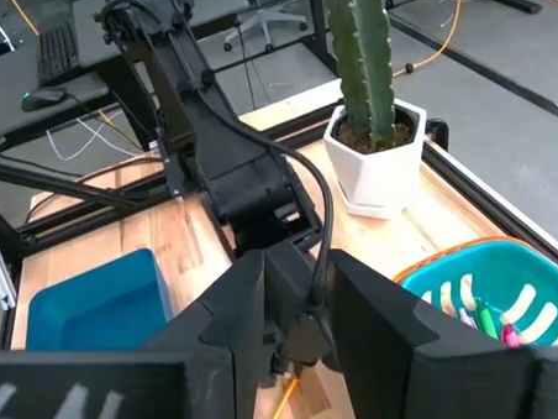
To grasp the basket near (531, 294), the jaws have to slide right.
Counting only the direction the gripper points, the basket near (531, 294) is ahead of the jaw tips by 0.277 m.
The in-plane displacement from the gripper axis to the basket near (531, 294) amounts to 0.289 m to the right and 0.199 m down.
